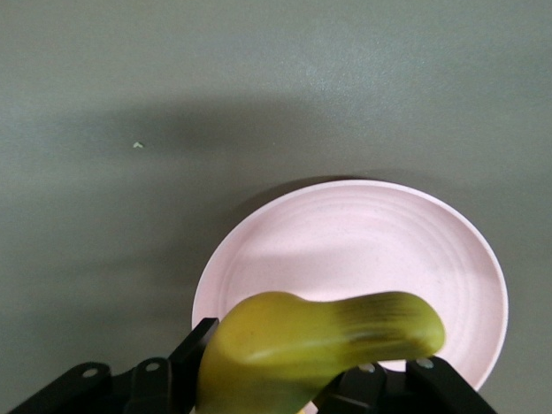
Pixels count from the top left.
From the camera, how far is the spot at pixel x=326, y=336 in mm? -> 107 mm from the camera.
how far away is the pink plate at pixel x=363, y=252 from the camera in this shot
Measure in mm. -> About 218 mm.
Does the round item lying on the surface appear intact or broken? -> It appears intact.
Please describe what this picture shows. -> The picture shows a black gripper with a curved, yellow-green object resembling a fruit or vegetable between its fingers, in front of a round pink plate on a plain grey surface.
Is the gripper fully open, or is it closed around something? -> The gripper is closed around an object.
